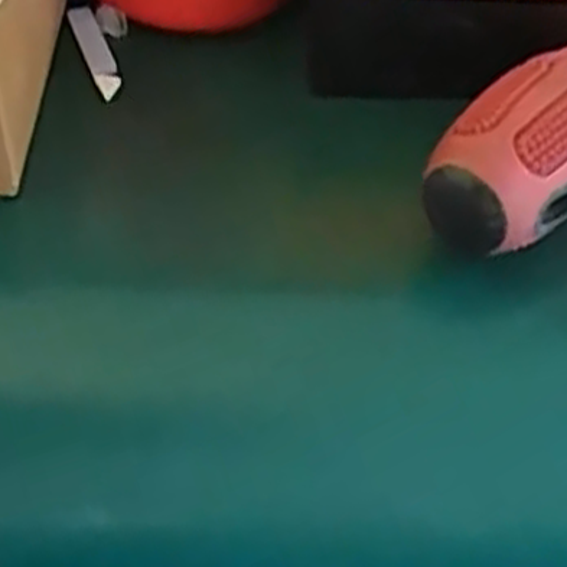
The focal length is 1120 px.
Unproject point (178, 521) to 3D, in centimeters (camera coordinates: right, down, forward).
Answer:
(-2.3, 5.2, 24.8)

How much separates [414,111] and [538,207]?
66 mm

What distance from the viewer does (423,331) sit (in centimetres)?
25.4

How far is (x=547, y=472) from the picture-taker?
246 mm

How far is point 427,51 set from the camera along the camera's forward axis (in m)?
0.283

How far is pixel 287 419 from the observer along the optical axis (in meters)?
0.254

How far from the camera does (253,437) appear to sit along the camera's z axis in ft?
0.831

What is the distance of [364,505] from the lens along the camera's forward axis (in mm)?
247

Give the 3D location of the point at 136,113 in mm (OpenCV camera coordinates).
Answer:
(-39, -46, 298)

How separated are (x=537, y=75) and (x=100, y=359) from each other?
0.117 metres

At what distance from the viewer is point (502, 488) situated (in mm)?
246

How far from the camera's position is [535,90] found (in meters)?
0.246

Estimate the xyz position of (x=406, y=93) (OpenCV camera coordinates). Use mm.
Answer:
(32, -49, 291)

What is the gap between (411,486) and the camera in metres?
0.247

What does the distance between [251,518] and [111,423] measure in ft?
0.124

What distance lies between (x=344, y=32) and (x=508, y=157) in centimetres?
7.2
